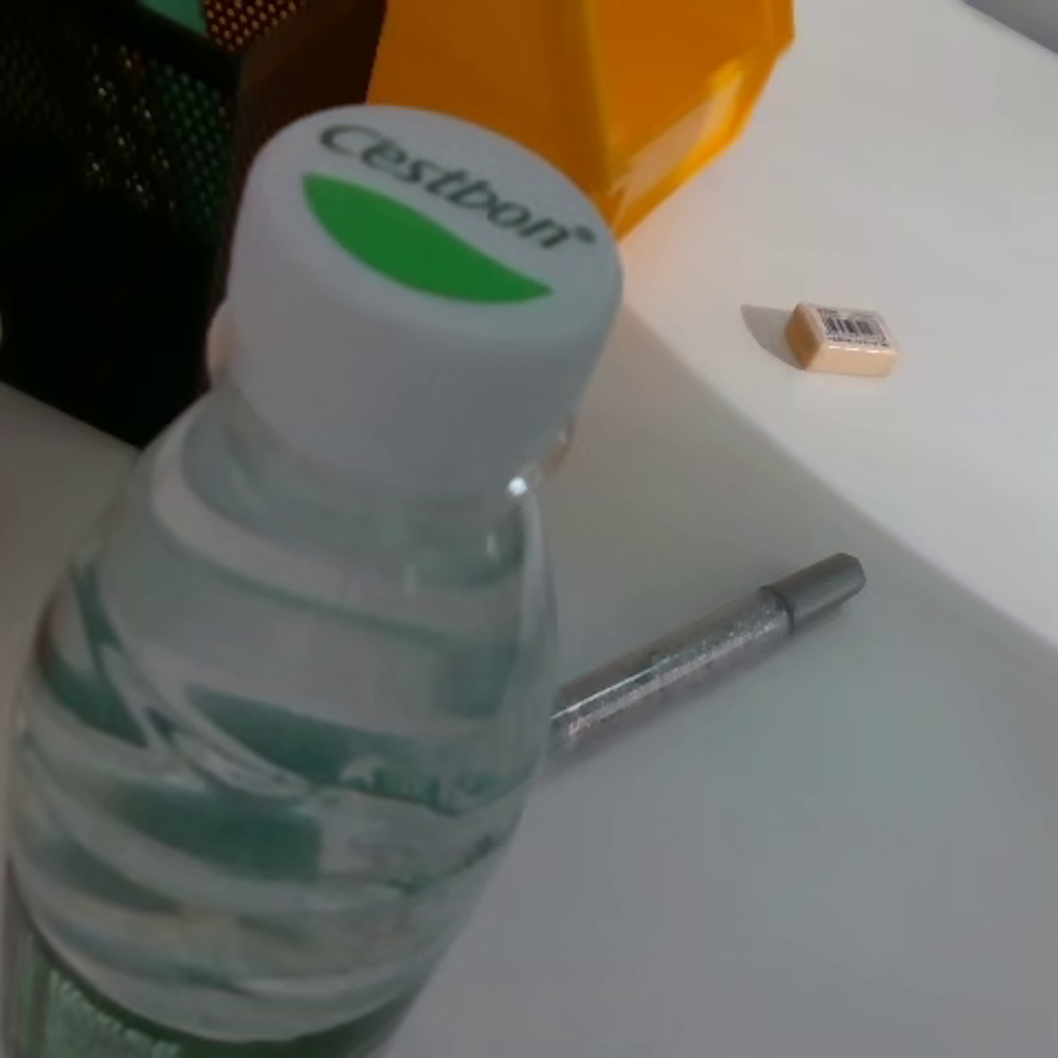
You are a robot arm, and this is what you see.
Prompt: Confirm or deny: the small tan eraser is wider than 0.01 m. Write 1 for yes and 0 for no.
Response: 1

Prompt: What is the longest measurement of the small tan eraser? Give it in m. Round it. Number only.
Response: 0.03

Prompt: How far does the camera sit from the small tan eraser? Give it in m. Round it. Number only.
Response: 0.42

